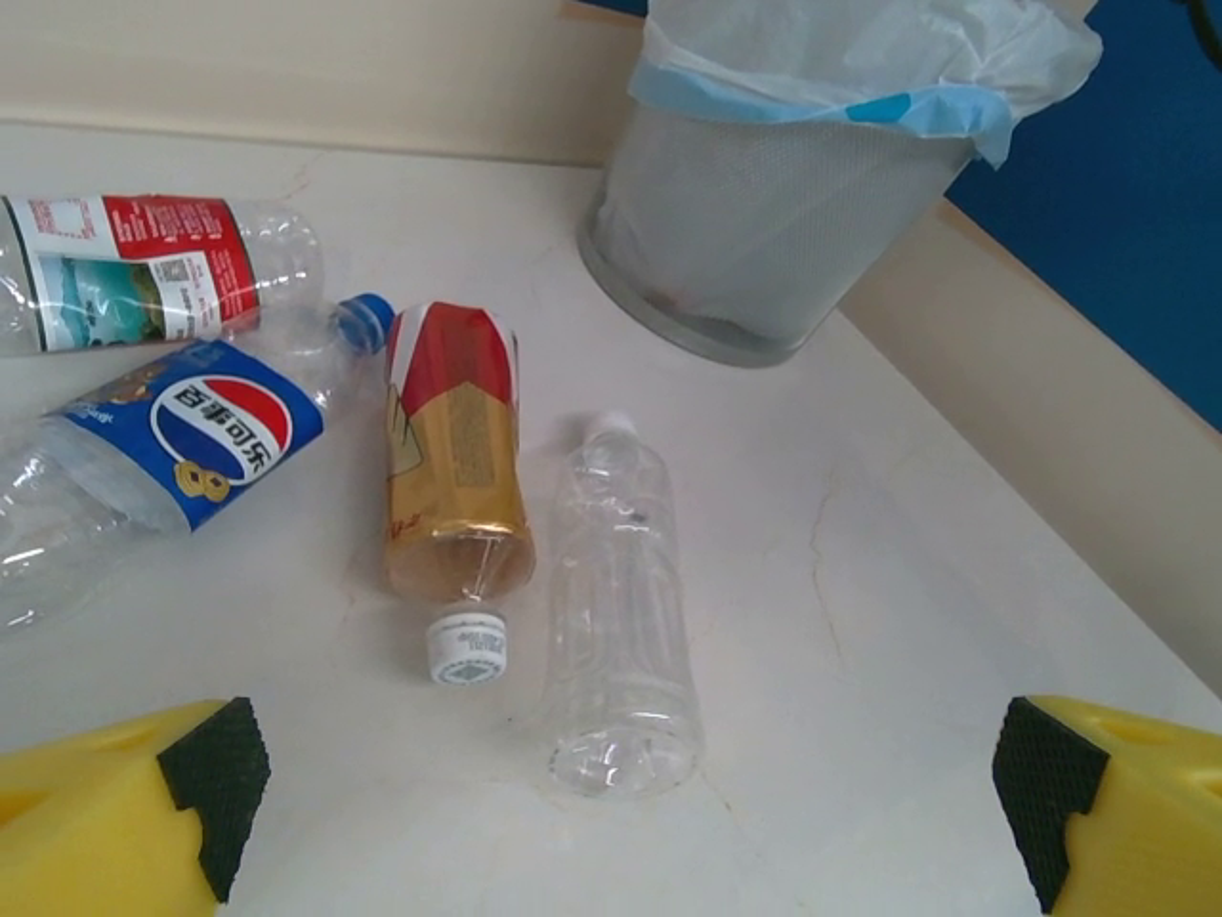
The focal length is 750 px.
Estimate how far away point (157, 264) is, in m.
0.346
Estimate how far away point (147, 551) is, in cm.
29.8
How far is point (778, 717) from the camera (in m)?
0.375
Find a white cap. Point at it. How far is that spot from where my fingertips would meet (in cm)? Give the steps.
Where the fingertips would meet: pixel (624, 737), depth ≈ 9.4 cm
White cap: pixel (468, 640), depth ≈ 28.3 cm
Ahead = object depth - fingertip depth = 28.3 - 9.4 = 18.9 cm
Right of the fingertips ≈ -5.6 cm
Down from the fingertips ≈ 3.4 cm
Straight-line distance = √(ahead² + right² + down²) = √(18.9² + (-5.6)² + 3.4²) = 20.0 cm
